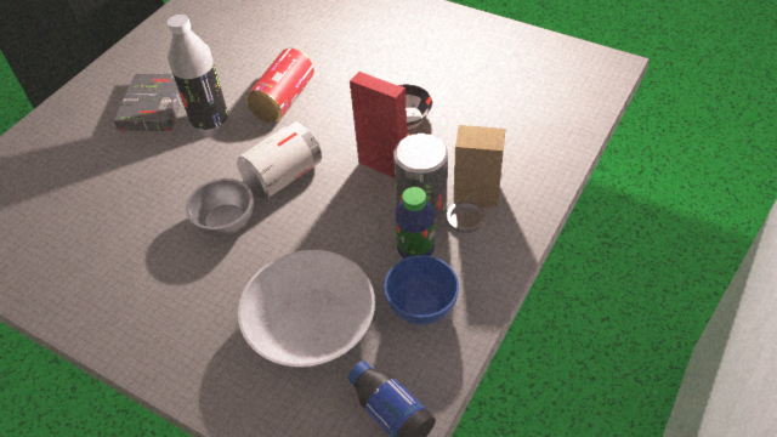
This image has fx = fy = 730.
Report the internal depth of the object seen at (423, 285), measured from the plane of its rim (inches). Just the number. 2
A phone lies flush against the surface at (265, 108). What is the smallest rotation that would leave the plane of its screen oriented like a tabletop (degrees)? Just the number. 90
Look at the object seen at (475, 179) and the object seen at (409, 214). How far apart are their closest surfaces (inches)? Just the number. 3
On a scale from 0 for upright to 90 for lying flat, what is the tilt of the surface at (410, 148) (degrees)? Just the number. 90
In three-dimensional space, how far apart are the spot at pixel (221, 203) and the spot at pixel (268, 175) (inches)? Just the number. 4
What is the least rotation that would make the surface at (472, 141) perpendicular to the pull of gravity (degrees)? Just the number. 1
